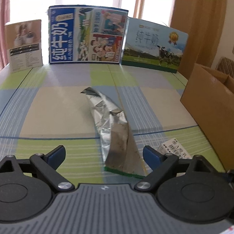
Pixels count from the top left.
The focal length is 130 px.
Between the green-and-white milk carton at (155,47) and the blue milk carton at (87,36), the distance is 0.26 meters.
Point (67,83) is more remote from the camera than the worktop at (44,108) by 0.08 meters.
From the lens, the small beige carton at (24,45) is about 0.31 meters away.
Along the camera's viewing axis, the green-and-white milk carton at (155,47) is 0.46 meters out.
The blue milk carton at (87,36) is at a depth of 0.39 meters.
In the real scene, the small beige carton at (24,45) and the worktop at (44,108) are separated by 0.26 meters, point to point.
